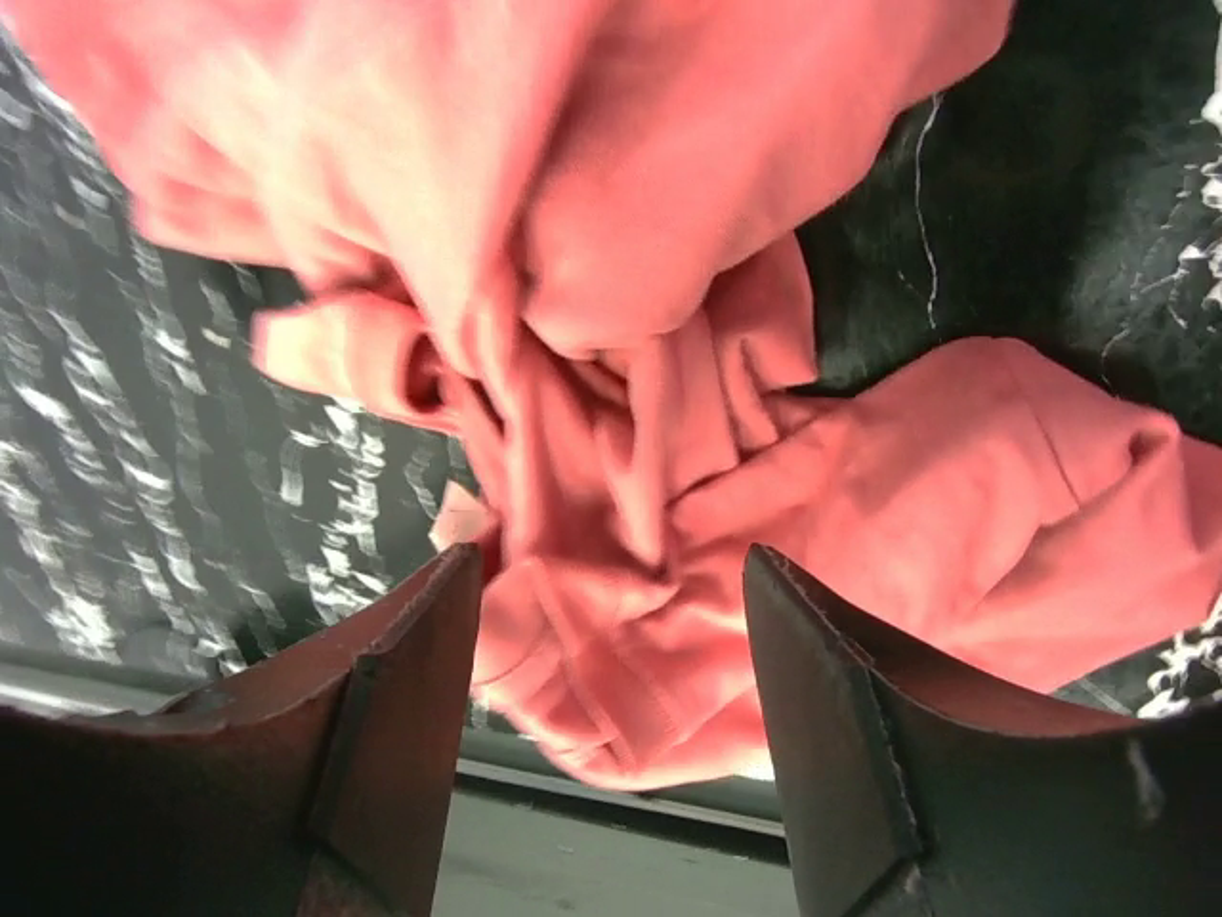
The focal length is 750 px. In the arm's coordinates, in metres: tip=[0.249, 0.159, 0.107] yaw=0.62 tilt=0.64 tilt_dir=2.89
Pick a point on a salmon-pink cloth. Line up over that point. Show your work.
Salmon-pink cloth: at (531, 205)
Spot straight below the gripper: (714, 455)
Offset right in the image ≈ -0.032 m
Offset up in the image ≈ 0.066 m
Image right, in the arm's axes = (cos(yaw), sin(yaw)) = (cos(0.62), sin(0.62)) = (0.814, 0.581)
Image up, in the arm's axes = (-sin(yaw), cos(yaw)) = (-0.581, 0.814)
Move = offset right × image right + offset up × image up = -0.032 × (0.814, 0.581) + 0.066 × (-0.581, 0.814) = (-0.064, 0.035) m
Goal = tip + move = (0.249, 0.159) + (-0.064, 0.035) = (0.185, 0.194) m
Distance to move = √((-0.064)² + 0.035²) = 0.073 m
Lined up already (within 0.02 m)? 0.073 ≥ 0.02, so no
